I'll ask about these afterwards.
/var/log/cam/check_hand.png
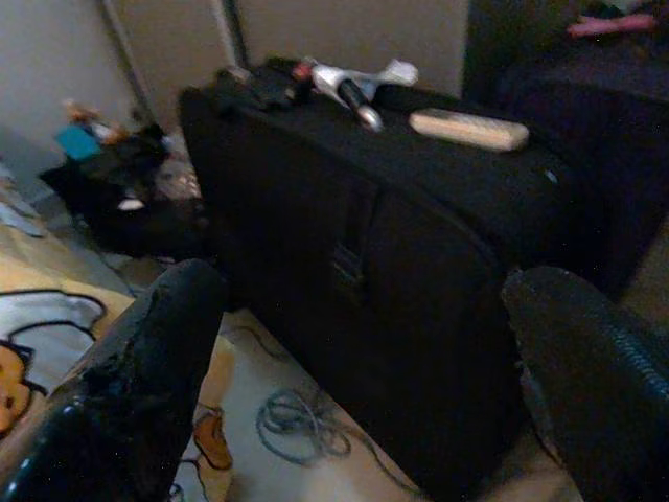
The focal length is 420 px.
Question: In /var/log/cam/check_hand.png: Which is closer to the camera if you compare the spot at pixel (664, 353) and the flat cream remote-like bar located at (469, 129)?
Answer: the spot at pixel (664, 353)

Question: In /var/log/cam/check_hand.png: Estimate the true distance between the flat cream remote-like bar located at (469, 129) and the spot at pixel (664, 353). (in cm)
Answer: 42.1cm

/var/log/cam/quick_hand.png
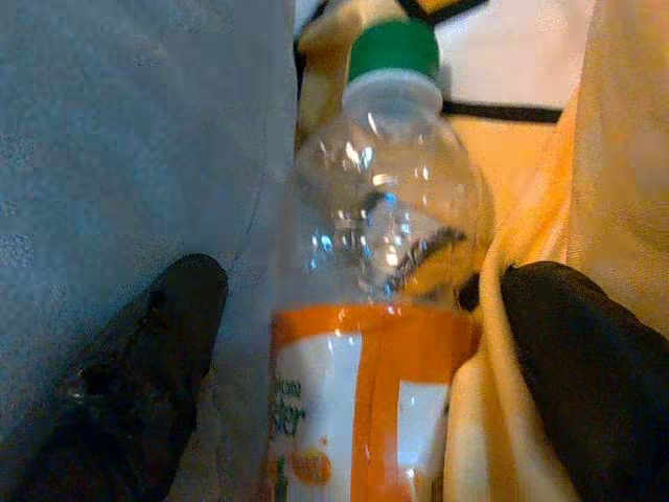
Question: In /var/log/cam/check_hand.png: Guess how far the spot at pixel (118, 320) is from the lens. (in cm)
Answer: 7.0cm

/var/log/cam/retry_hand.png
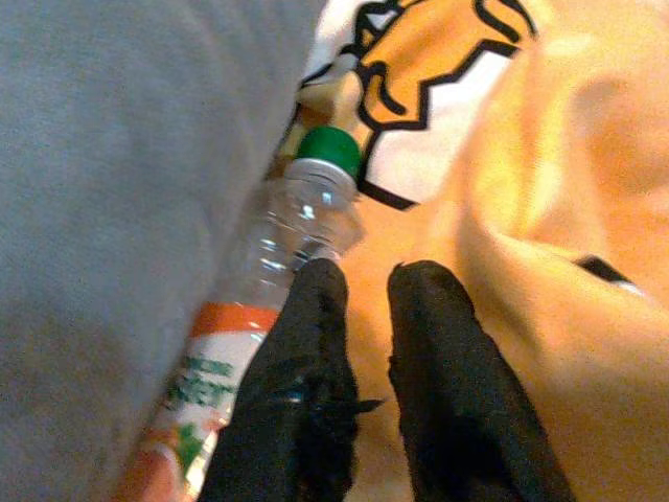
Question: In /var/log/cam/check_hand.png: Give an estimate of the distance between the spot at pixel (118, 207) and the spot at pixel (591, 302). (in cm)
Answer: 114.3cm

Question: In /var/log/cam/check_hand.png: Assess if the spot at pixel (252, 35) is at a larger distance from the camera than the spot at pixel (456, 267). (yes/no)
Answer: yes

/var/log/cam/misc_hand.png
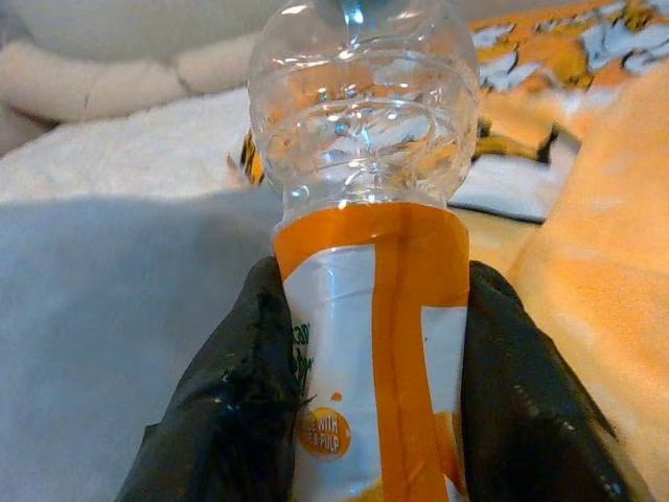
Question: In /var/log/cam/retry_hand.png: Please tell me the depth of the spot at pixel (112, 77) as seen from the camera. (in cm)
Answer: 8.8cm

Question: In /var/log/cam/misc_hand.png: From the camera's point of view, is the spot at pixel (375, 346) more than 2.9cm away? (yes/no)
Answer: yes

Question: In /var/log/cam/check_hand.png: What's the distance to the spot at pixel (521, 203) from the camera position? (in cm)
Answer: 39.2cm

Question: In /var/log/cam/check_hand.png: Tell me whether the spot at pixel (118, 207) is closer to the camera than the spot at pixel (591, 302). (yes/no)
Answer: no

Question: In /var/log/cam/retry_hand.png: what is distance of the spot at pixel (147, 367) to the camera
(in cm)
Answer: 10.4cm

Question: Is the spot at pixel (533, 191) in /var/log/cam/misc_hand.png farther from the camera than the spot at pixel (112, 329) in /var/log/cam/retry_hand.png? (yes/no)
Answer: yes

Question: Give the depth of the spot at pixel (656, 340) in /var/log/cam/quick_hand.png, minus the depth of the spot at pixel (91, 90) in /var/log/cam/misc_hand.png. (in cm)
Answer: -95.1cm

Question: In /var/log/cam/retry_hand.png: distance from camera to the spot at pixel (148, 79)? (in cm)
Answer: 9.5cm

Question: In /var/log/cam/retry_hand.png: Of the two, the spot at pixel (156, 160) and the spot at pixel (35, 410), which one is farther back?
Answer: the spot at pixel (156, 160)

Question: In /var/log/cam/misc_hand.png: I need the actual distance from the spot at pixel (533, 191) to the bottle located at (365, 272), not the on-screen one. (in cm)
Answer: 26.4cm

